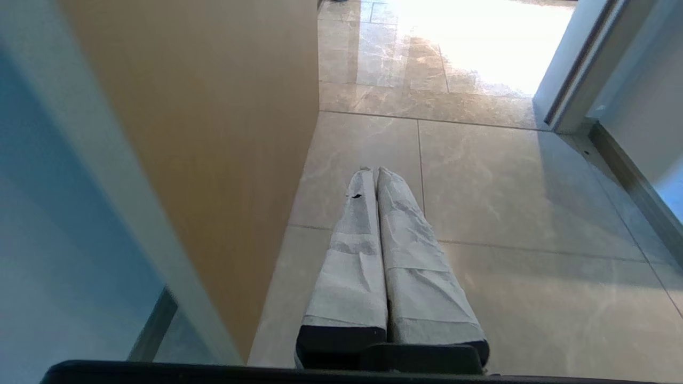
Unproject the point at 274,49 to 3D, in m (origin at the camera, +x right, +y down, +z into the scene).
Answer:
(-0.144, -0.321, 0.743)

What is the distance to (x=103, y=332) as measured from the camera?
611mm

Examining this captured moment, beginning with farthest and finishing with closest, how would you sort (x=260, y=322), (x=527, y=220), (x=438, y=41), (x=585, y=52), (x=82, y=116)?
(x=438, y=41), (x=585, y=52), (x=527, y=220), (x=260, y=322), (x=82, y=116)

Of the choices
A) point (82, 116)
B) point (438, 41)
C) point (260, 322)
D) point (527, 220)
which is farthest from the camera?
point (438, 41)

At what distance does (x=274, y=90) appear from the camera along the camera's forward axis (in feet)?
2.518

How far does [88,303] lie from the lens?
0.574 m

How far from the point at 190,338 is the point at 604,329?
0.971 metres

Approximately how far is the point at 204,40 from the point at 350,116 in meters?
1.028

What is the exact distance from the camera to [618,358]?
0.778m

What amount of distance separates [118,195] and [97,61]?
0.148 metres

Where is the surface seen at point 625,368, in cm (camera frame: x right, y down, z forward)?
(63.0, 37.6, 76.4)

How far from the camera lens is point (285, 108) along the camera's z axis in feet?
2.923

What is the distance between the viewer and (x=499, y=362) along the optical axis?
0.764 metres

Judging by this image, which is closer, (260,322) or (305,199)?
(260,322)

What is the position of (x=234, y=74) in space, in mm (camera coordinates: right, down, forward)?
(-168, -196, 546)

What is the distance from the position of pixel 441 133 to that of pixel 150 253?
1.180m

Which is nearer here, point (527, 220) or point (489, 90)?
point (527, 220)

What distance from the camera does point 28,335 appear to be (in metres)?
0.474

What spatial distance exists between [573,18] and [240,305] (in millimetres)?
1524

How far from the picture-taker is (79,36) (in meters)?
0.256

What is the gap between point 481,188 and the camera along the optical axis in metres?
1.158

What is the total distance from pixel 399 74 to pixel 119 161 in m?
1.585
